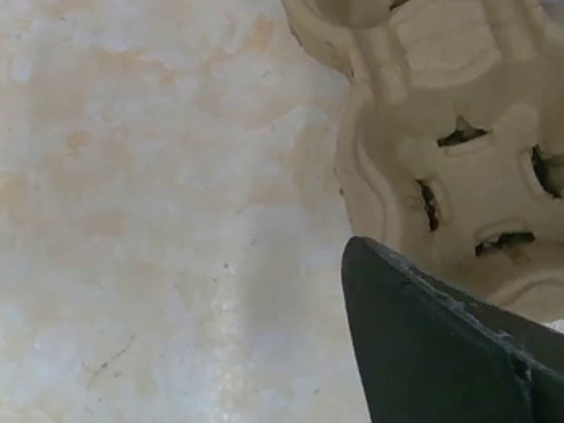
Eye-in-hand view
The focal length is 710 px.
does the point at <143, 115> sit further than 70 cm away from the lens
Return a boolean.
False
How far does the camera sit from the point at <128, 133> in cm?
Somewhere near 37.1 cm.
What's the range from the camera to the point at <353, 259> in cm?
Approximately 15.0 cm.
